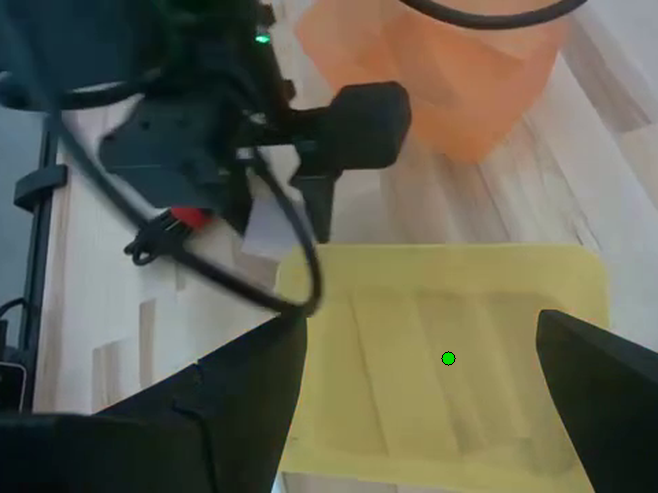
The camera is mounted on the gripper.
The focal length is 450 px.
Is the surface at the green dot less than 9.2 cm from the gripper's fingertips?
No
